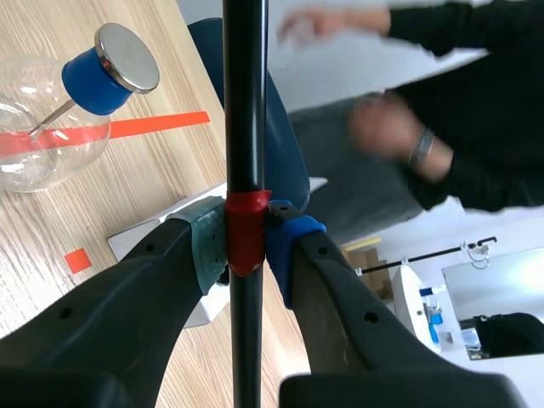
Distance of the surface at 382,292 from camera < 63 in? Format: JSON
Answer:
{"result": false}
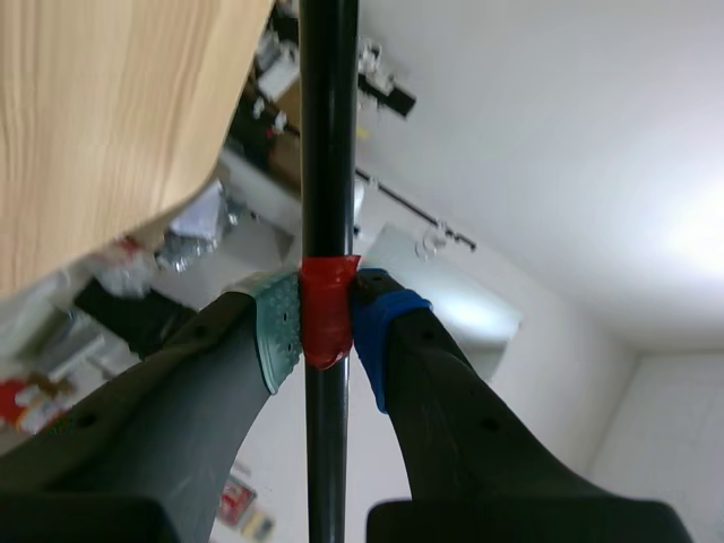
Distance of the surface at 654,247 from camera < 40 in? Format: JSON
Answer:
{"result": false}
